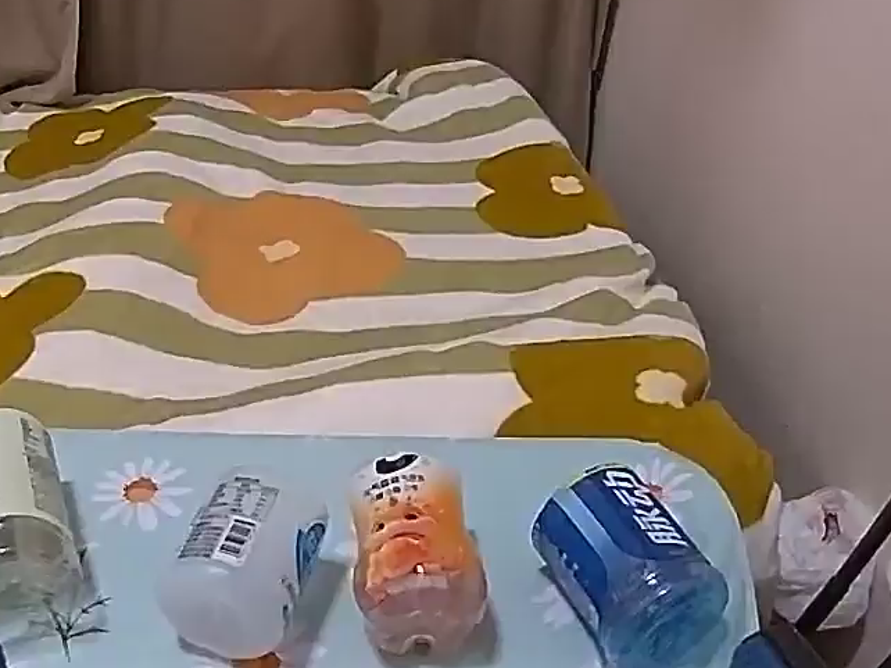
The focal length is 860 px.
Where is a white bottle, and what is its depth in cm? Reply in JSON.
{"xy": [249, 552], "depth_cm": 36.4}
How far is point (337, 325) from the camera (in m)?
0.92
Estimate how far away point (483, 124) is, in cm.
130.5
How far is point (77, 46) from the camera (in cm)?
135.0
